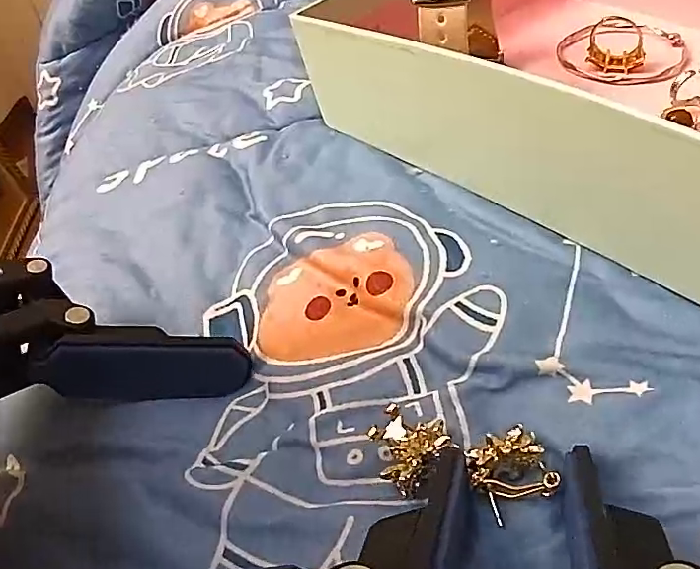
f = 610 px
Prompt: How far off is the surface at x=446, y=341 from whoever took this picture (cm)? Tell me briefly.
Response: Its depth is about 14.1 cm.

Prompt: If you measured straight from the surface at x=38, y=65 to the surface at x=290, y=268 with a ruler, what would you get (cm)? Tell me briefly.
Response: Roughly 35.2 cm in a straight line.

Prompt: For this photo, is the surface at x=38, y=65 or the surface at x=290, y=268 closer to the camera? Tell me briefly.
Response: I'd say the surface at x=290, y=268.

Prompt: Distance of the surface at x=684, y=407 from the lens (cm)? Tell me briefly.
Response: The depth is 11.2 cm.

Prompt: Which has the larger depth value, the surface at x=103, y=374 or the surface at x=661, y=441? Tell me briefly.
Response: The surface at x=103, y=374 sits farther back.

